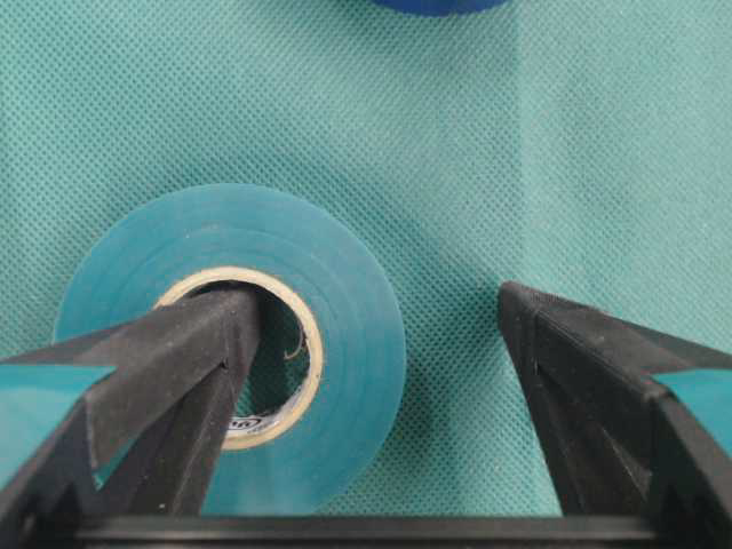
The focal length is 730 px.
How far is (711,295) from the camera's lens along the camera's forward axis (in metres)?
0.169

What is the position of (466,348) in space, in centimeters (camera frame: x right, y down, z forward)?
(2.5, 1.8, 16.6)

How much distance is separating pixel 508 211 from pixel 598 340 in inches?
2.25

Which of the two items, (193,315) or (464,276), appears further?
(464,276)

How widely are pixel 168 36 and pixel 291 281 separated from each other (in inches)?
2.42

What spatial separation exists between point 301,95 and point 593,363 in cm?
8.9

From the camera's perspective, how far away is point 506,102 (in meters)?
0.164

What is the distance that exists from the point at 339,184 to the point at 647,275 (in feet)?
0.243

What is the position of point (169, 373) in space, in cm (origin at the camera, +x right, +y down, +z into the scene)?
(-3.0, 1.7, 11.9)

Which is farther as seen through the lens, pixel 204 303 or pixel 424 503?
pixel 424 503

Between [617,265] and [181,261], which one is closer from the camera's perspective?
[181,261]

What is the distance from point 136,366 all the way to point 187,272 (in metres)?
0.040

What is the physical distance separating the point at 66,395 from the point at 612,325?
0.085m

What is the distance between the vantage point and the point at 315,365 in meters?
0.147

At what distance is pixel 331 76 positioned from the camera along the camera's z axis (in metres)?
0.162

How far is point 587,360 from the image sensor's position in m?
0.107

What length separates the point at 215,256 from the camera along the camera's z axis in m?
0.146

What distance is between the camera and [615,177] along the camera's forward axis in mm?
167

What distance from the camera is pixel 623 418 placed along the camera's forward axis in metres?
0.093

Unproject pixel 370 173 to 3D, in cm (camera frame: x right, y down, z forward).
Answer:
(0.3, -2.2, 16.3)

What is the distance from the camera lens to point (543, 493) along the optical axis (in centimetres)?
16.8
